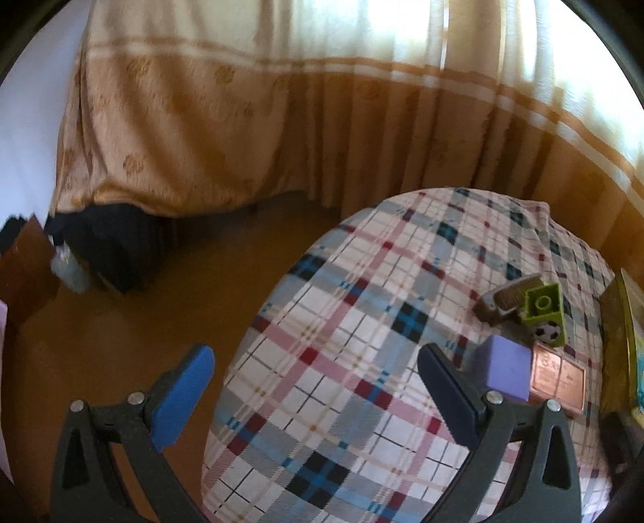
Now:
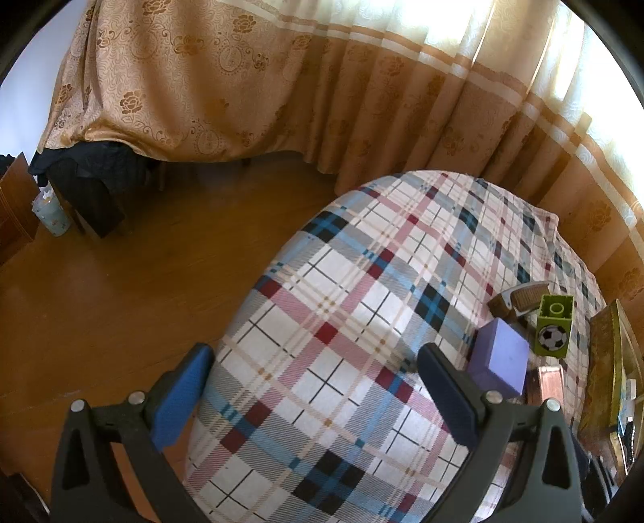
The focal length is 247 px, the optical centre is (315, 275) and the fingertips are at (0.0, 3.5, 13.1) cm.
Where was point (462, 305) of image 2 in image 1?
[443, 315]
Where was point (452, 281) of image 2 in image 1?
[430, 295]
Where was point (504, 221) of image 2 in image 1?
[489, 223]
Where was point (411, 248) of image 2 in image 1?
[386, 272]
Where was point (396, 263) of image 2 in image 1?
[371, 288]
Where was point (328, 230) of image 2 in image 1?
[308, 270]
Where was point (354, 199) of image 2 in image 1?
[332, 237]
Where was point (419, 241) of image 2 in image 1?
[394, 264]
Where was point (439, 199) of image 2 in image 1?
[415, 219]
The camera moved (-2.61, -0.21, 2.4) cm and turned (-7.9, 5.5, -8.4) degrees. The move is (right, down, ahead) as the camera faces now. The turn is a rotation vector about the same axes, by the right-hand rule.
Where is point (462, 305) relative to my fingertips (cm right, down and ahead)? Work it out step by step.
Match in image 1: (443, 315)
Lens distortion: too large to triangulate
Depth ≈ 13.8 cm
Right of the camera ≈ 9.5 cm
Down from the camera ≈ 1.9 cm
Offset = (right, down, depth) - fingertips = (9.5, 1.9, 13.8) - (0.0, 3.5, 13.1) = (9.5, -1.6, 0.7) cm
Would closing now pinch that exact spot? no
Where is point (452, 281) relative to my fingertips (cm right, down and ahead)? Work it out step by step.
Match in image 1: (430, 295)
Lens distortion: too large to triangulate
Depth ≈ 14.5 cm
Right of the camera ≈ 9.0 cm
Down from the camera ≈ 0.4 cm
Offset = (right, down, depth) - fingertips = (9.0, 0.4, 14.5) - (0.0, 3.5, 13.1) = (9.0, -3.1, 1.4) cm
Would closing now pinch that exact spot? no
